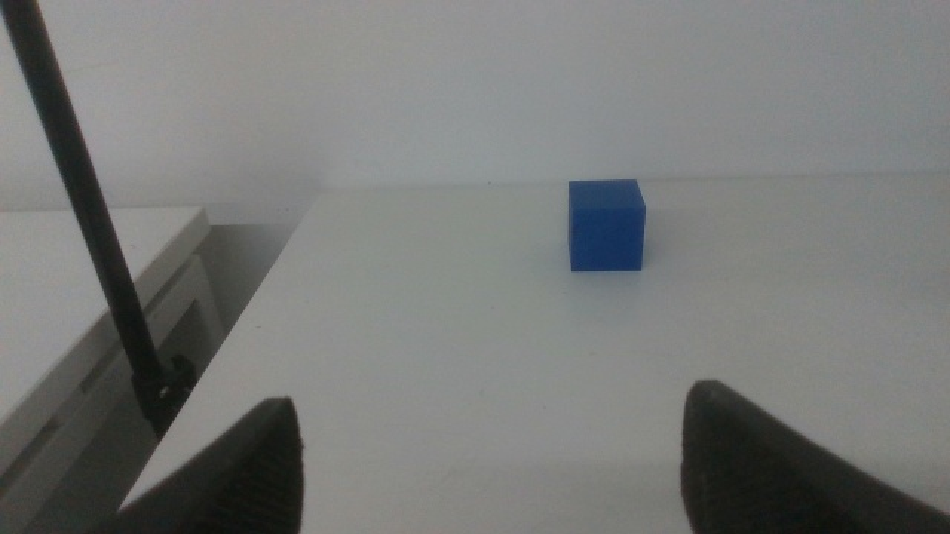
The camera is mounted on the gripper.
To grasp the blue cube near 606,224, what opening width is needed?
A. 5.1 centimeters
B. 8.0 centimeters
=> A.
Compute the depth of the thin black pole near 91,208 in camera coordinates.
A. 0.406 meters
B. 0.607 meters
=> A.
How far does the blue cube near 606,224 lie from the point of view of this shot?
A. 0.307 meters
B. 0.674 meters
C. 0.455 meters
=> C.
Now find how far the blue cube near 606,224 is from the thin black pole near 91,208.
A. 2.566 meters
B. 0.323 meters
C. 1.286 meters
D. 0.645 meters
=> B.
